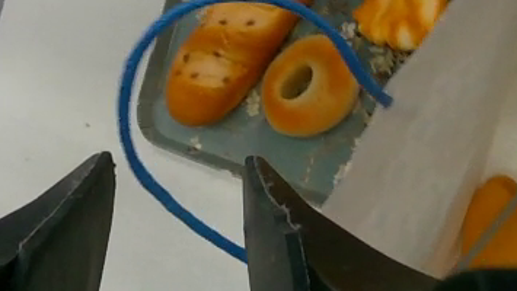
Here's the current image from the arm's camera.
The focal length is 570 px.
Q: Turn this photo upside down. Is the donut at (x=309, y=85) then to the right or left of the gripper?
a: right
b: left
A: b
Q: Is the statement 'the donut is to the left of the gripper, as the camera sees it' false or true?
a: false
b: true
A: a
